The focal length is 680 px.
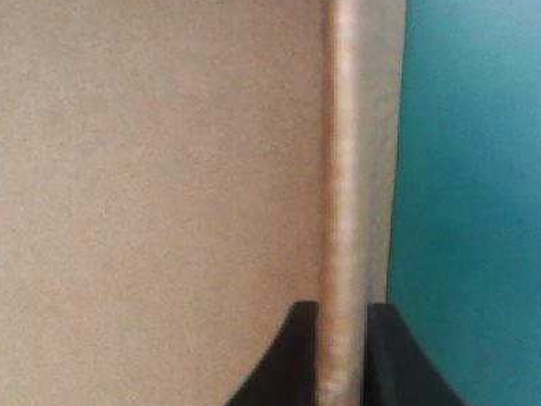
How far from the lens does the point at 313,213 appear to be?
17.7 centimetres

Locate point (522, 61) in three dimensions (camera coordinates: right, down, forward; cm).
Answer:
(6.1, -3.4, 16.0)

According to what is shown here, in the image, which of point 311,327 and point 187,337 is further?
point 187,337

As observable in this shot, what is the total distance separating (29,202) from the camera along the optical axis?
0.668 ft

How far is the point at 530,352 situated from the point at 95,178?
0.12 meters

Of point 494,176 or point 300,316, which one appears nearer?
point 300,316

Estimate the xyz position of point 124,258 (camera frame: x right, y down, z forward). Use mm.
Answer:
(-41, 16, 199)

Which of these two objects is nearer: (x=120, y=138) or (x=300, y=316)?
(x=300, y=316)

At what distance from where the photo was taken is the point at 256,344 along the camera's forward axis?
0.19m

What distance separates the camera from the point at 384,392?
0.09 metres

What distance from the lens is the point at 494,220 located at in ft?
0.55

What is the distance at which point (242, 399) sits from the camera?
0.09 m

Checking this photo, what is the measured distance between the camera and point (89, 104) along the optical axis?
190 mm

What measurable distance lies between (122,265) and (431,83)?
0.10 meters

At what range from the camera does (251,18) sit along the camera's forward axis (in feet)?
0.56

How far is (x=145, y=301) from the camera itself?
0.20 m

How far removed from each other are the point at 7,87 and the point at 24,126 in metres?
0.01

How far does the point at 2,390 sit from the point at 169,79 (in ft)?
0.36

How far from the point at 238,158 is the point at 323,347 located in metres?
0.10

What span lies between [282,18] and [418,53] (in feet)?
0.12

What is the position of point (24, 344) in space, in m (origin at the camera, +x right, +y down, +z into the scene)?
(-0.072, 0.042, 0.214)
